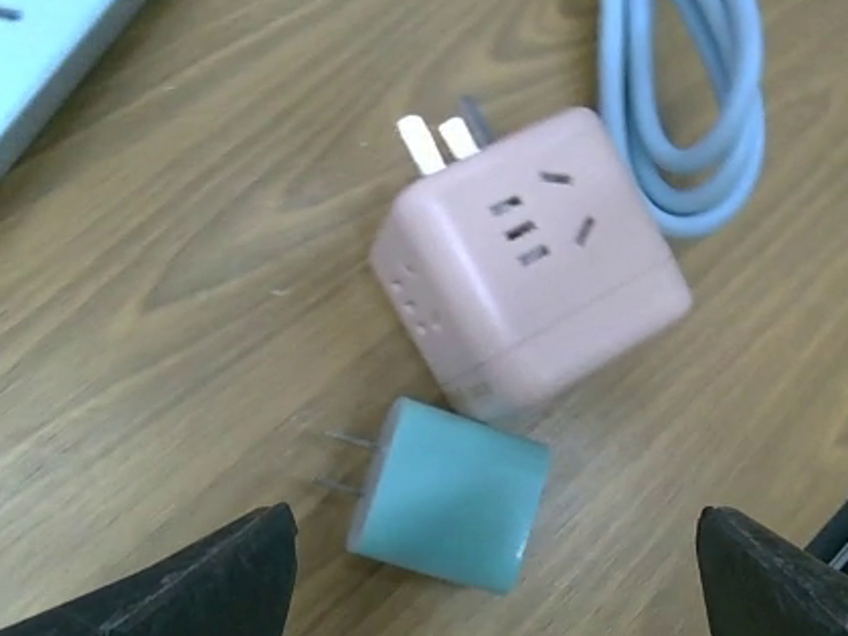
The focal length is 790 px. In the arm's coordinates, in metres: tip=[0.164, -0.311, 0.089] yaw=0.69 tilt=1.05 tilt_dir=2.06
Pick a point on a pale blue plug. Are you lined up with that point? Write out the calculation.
Pale blue plug: at (448, 505)
Spot straight below the gripper: (437, 524)
Error right in the image ≈ 0.002 m
Error up in the image ≈ 0.004 m
Image right, in the arm's axes = (cos(yaw), sin(yaw)) = (cos(0.69), sin(0.69)) = (0.771, 0.637)
Image up, in the arm's axes = (-sin(yaw), cos(yaw)) = (-0.637, 0.771)
Move = error right * image right + error up * image up = 0.002 * (0.771, 0.637) + 0.004 * (-0.637, 0.771) = (-0.001, 0.004) m
Target = tip + move = (0.164, -0.311) + (-0.001, 0.004) = (0.163, -0.307) m
Length of the move = sqrt((-0.001)^2 + 0.004^2) = 0.004 m
Lined up (within 0.02 m)? 0.004 < 0.02, so yes
